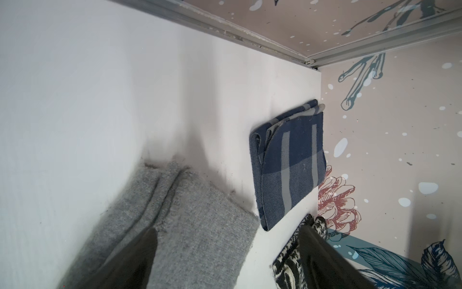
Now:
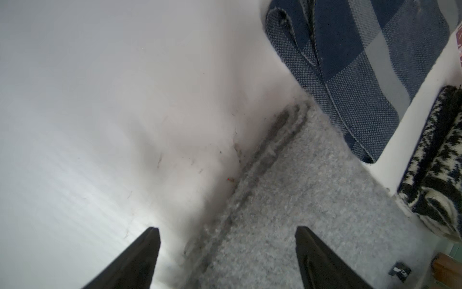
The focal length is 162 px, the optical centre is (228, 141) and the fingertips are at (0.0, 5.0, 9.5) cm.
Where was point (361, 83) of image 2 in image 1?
[275, 184]
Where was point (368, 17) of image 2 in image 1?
[286, 158]
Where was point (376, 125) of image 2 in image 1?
[274, 210]
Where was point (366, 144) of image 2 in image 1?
[268, 217]
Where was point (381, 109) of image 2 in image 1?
[279, 203]
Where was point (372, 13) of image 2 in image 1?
[288, 158]
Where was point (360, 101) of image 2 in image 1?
[272, 193]
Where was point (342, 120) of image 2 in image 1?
[262, 198]
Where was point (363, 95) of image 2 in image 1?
[274, 191]
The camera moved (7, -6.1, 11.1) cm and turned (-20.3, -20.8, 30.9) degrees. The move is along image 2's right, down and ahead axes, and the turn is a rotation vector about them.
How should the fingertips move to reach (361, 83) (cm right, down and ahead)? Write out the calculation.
In image 1: (275, 184)
Lens distortion: small, but non-square pixels can throw off triangulation
Depth: about 17.5 cm
Right of the camera: about 14.4 cm
Down from the camera: about -5.9 cm
Offset = (right, down, depth) - fingertips = (14.4, -5.9, 17.5) - (0.0, 5.0, 9.5) = (14.4, -10.9, 8.0) cm
Would closing now pinch that exact spot? no
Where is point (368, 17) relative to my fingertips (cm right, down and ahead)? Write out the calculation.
In image 1: (286, 158)
Lens distortion: small, but non-square pixels can throw off triangulation
Depth: about 16.4 cm
Right of the camera: about 14.2 cm
Down from the camera: about -11.8 cm
Offset = (right, down, depth) - fingertips = (14.2, -11.8, 16.4) - (0.0, 5.0, 9.5) = (14.2, -16.8, 6.9) cm
Would closing now pinch that exact spot? no
